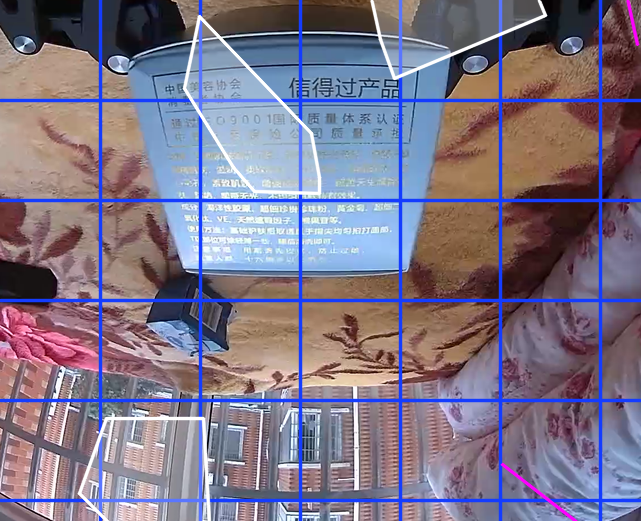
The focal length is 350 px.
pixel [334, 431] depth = 696 mm
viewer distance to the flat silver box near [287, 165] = 67 mm
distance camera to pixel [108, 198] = 248 mm
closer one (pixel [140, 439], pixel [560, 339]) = pixel [560, 339]
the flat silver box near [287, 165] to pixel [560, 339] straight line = 350 mm
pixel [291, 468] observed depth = 637 mm
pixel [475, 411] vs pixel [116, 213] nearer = pixel [116, 213]
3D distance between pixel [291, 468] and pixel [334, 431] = 123 mm
